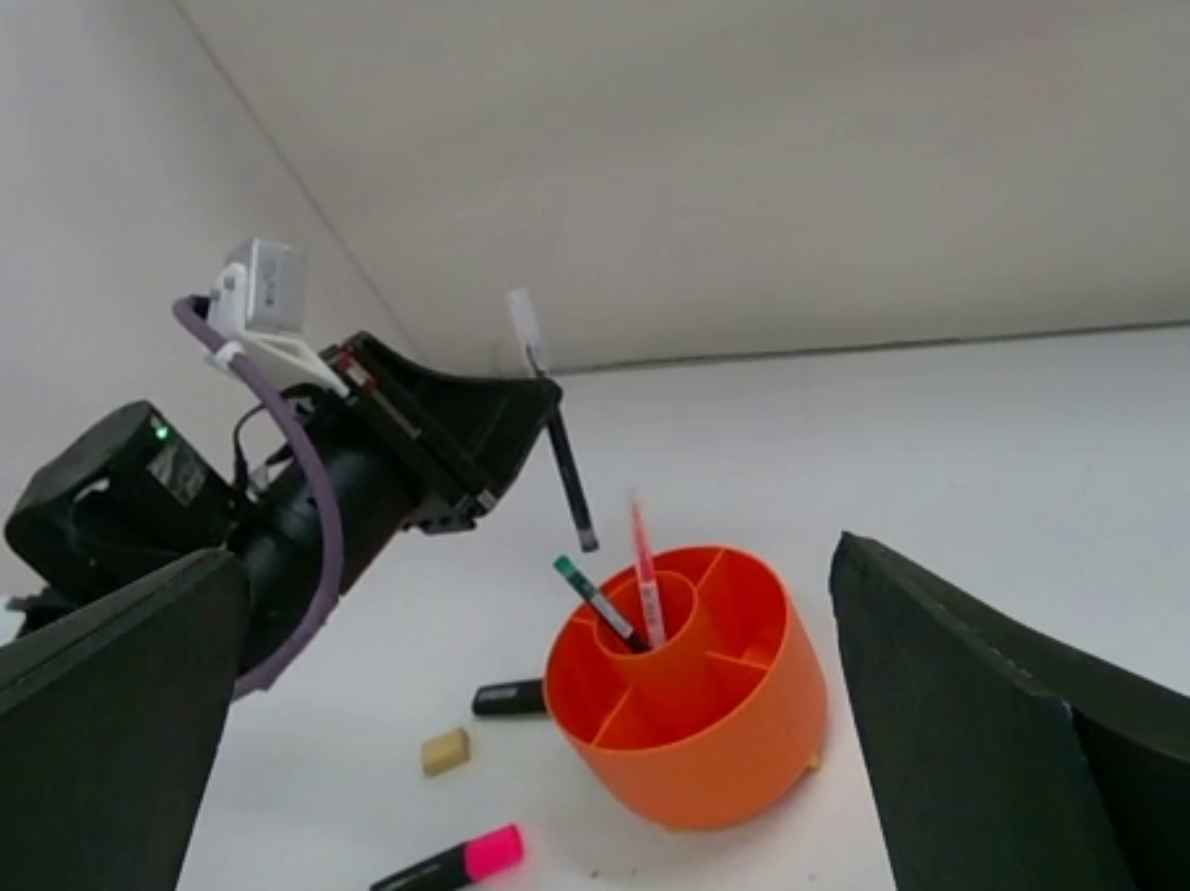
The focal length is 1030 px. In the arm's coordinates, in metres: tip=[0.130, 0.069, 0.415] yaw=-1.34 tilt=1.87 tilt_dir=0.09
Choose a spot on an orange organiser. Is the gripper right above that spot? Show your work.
Orange organiser: pixel (699, 730)
Spot straight below the gripper: below the picture
Error right in the picture ≈ -0.081 m
Error up in the picture ≈ 0.280 m
Picture right, in the arm's axes = (cos(yaw), sin(yaw)) = (cos(-1.34), sin(-1.34)) = (0.229, -0.973)
Picture up, in the arm's axes = (-sin(yaw), cos(yaw)) = (0.973, 0.229)
Move = error right × picture right + error up × picture up = -0.081 × (0.229, -0.973) + 0.280 × (0.973, 0.229) = (0.254, 0.143) m
Goal = tip + move = (0.130, 0.069) + (0.254, 0.143) = (0.384, 0.212) m
Distance to move = √(0.254² + 0.143²) = 0.291 m
Lined up (within 0.02 m)? 0.291 ≥ 0.02, so no
